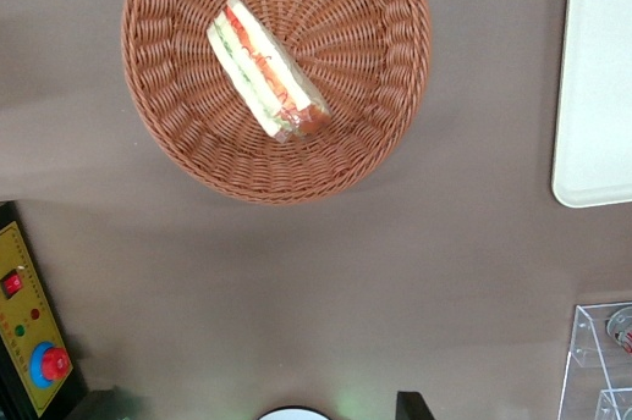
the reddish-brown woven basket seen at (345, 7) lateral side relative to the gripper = right
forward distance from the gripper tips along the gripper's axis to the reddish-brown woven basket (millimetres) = 341
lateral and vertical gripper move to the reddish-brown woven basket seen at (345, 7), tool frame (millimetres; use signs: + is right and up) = (63, 233)
